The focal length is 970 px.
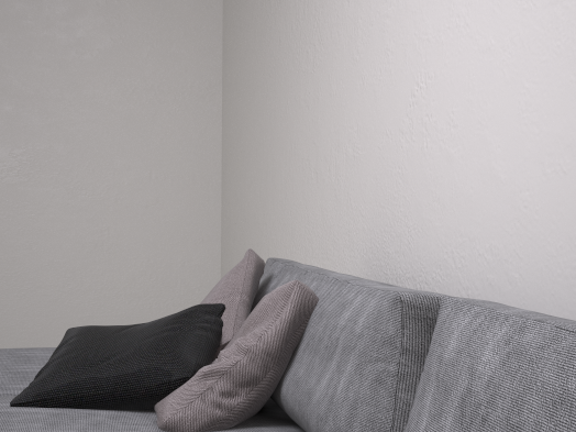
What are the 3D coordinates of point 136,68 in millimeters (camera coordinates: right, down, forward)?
(-907, -888, 6044)

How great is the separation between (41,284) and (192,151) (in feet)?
3.94

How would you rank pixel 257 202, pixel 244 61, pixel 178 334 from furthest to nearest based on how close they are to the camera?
1. pixel 244 61
2. pixel 257 202
3. pixel 178 334

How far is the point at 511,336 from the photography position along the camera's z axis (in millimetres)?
1127

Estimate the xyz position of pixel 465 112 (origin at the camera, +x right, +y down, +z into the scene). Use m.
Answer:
(0.38, -0.22, 2.10)

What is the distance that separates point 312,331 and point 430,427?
696 mm

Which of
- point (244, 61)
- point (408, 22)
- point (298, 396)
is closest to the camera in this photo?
point (298, 396)

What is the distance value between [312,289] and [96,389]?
50 cm

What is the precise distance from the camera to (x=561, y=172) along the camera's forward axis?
1.65 m

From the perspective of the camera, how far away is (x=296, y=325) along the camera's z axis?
195cm

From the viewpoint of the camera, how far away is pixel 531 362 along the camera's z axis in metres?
1.04

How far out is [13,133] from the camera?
19.4 feet

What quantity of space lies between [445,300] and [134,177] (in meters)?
4.80

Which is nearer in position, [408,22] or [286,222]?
[408,22]

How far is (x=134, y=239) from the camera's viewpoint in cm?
603

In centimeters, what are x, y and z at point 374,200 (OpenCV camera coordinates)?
(25, -4, 278)

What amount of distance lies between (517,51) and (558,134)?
25cm

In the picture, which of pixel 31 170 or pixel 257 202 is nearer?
pixel 257 202

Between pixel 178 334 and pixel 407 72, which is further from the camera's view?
pixel 407 72

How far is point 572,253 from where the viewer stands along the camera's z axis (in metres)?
1.60

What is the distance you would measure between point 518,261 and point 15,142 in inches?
181

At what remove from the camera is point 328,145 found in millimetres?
3352

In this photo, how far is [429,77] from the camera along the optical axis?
91.9 inches
